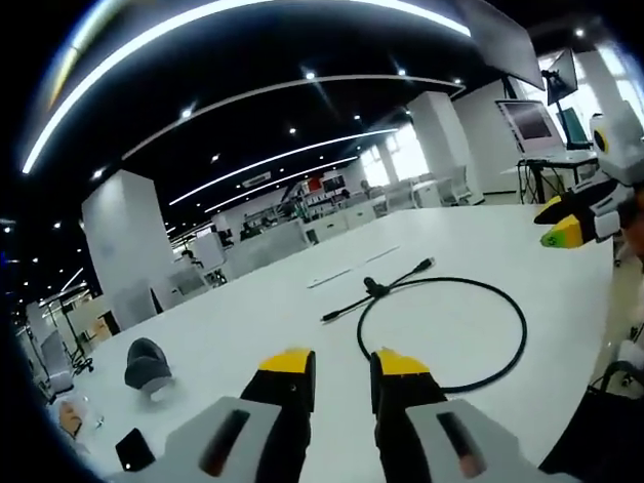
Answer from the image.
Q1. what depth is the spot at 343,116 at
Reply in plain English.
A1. It's about 4.10 m away.

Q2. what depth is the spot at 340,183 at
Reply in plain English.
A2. It's about 5.13 m away.

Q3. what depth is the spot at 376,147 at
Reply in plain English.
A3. It's about 5.73 m away.

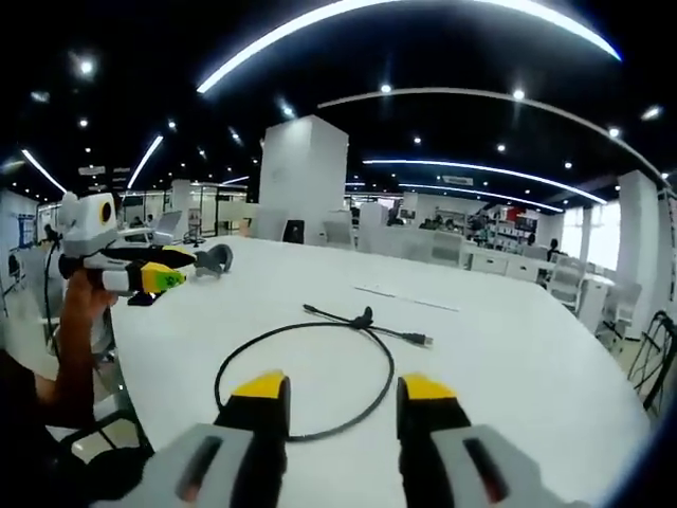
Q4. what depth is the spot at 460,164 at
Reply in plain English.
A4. It's about 4.04 m away.

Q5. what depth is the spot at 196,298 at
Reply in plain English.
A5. It's about 0.43 m away.

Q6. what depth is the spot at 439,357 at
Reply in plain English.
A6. It's about 0.30 m away.

